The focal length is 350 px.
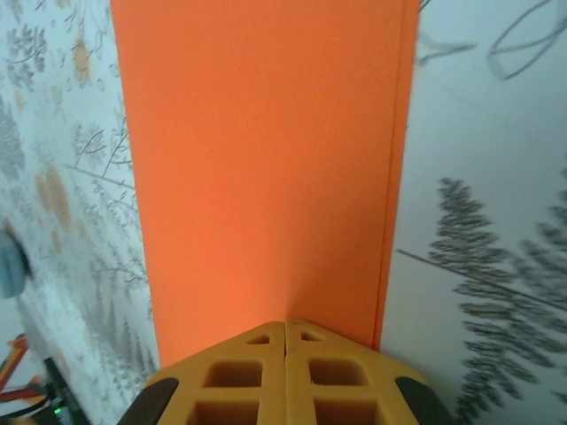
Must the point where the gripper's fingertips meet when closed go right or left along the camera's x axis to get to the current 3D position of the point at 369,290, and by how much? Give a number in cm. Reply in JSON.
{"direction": "right", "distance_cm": 1.7}

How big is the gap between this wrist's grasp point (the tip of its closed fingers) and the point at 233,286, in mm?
25

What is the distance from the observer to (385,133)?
2.44 inches

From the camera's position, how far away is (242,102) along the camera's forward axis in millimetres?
86

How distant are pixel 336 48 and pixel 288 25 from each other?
13 mm

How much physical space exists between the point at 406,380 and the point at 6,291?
0.472 m

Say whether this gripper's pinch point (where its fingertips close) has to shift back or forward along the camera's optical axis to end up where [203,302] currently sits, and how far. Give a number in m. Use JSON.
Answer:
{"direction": "forward", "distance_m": 0.031}

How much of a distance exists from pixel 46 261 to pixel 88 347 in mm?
96

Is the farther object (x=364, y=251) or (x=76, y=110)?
(x=76, y=110)

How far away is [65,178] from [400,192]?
0.214 meters

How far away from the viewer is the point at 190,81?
0.323 feet

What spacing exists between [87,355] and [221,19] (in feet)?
1.021

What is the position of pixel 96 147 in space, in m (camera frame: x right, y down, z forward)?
(-0.088, -0.030, 0.161)

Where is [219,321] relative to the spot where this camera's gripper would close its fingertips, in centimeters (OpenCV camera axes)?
(-2.3, 0.4, 2.7)

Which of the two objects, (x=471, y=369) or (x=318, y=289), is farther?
(x=318, y=289)

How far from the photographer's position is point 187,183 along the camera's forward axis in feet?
0.370

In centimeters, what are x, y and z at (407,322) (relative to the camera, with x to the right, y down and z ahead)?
(2.4, 2.2, 6.8)

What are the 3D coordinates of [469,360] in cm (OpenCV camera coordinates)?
(3.3, 2.6, 6.1)

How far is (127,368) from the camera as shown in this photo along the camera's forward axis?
0.217 meters

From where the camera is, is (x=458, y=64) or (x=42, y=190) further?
(x=42, y=190)

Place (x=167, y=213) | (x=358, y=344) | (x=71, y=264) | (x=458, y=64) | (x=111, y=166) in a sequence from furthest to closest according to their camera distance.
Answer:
(x=71, y=264), (x=111, y=166), (x=167, y=213), (x=358, y=344), (x=458, y=64)

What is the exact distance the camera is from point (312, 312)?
86 millimetres

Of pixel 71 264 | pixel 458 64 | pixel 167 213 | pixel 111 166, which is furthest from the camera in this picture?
pixel 71 264

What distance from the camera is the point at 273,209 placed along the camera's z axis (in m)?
0.087

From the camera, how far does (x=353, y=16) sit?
0.060 metres

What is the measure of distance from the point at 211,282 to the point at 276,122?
0.062 metres

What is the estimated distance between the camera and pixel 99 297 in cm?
22.1
